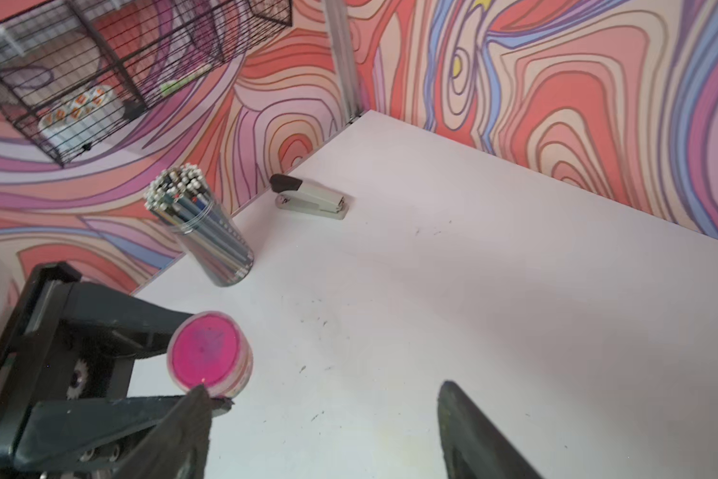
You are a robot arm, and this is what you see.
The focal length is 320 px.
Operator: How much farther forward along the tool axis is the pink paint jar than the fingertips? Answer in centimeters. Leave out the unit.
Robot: 3.8
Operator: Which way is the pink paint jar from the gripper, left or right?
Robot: left
